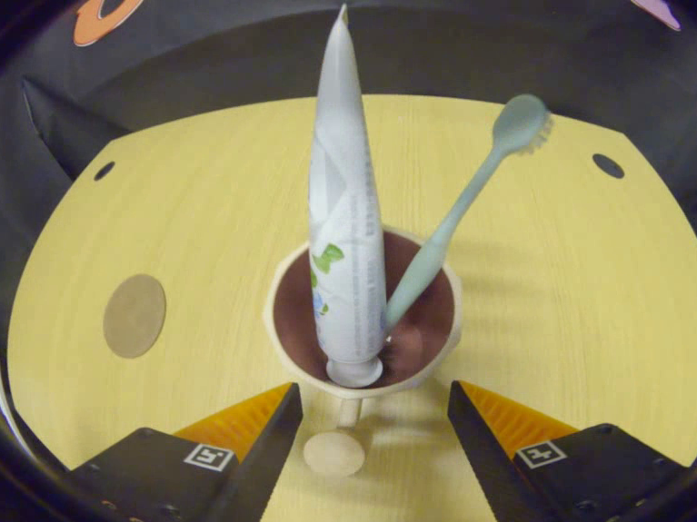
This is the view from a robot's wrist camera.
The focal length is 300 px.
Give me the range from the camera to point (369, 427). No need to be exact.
16 cm.
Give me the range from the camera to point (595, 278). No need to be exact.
19 cm.
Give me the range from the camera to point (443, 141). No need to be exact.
30 cm.
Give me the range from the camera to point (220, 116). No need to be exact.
41 cm.
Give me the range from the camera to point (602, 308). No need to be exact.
18 cm.
